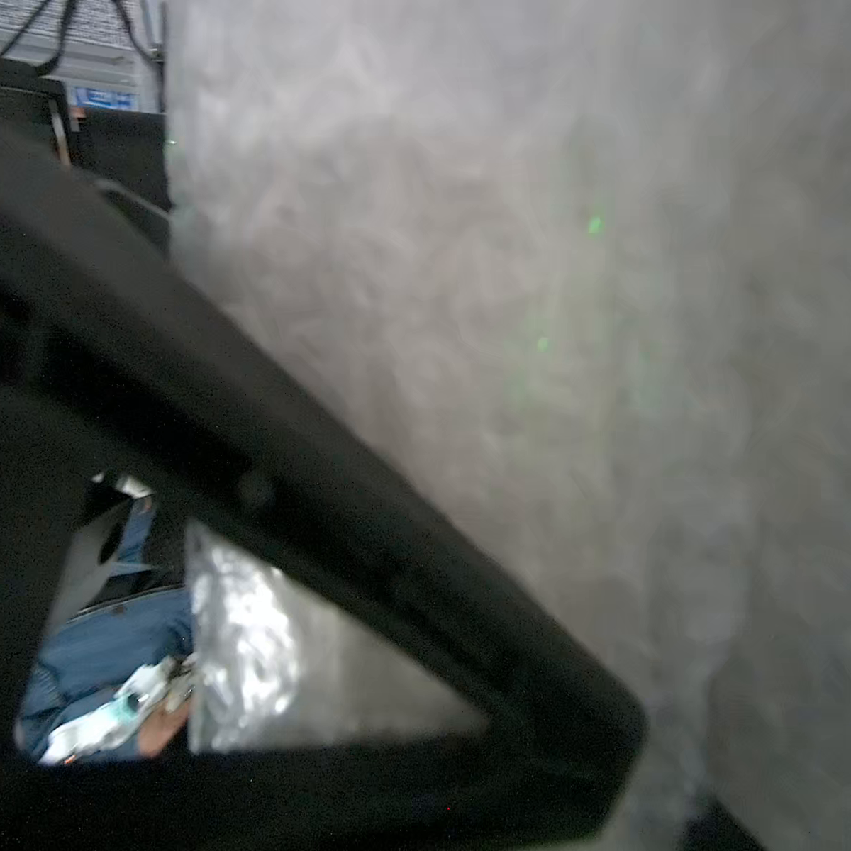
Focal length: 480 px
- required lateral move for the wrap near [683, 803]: right
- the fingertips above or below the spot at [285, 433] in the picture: below
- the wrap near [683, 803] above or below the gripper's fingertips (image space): below
